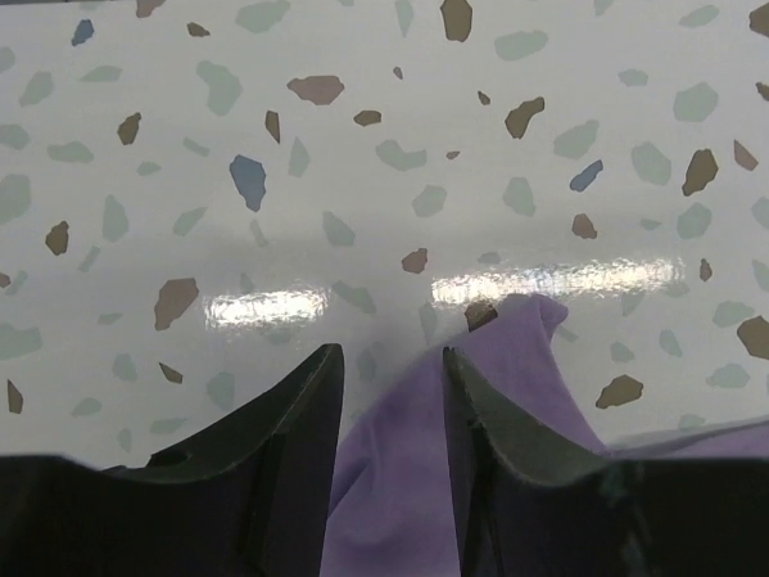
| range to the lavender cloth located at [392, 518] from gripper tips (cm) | 7.8 |
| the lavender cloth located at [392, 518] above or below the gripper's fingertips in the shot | below |
